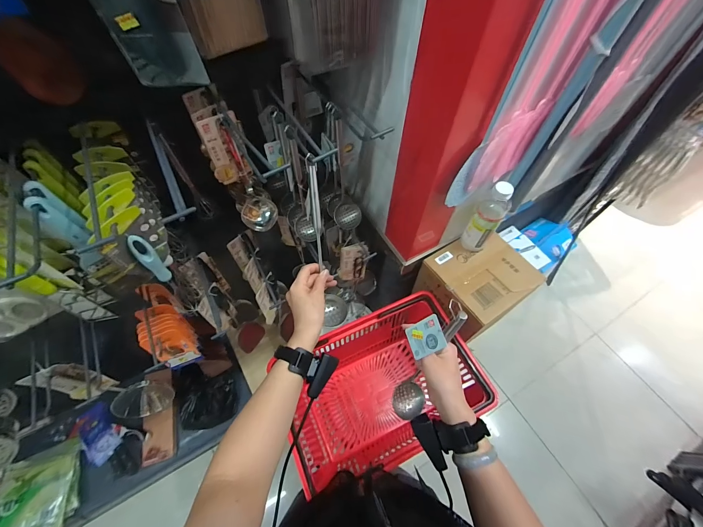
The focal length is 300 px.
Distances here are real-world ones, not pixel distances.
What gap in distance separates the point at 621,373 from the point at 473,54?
1.692 metres

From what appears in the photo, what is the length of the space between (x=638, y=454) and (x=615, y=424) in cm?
12.8

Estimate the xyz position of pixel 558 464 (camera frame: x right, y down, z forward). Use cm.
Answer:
(86.1, 83.3, 124.1)

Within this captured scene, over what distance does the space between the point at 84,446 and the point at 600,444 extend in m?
2.033

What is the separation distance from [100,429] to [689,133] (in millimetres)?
2163

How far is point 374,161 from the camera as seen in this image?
0.681 m

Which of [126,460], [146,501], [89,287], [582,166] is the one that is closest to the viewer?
[89,287]

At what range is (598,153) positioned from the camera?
0.882m

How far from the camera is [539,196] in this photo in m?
1.033

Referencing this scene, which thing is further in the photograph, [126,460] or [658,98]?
[126,460]

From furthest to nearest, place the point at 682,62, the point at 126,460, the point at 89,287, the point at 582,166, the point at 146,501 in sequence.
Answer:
the point at 146,501 → the point at 126,460 → the point at 582,166 → the point at 682,62 → the point at 89,287

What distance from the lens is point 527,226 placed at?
112.2 cm

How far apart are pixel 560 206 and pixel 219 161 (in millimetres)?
1092

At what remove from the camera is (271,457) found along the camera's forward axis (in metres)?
0.393

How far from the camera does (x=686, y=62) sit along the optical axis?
642mm

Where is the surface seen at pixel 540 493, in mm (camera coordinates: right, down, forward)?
(782, 953, 1237)

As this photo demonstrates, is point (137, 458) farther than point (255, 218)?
Yes

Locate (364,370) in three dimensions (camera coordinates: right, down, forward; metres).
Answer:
(0.044, 0.345, 0.964)

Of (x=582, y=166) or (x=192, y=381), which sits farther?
(x=192, y=381)

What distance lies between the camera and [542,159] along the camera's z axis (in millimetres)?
608

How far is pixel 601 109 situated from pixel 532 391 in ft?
3.904

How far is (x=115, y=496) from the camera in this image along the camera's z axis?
106.9 cm

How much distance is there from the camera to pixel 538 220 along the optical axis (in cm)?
112.4
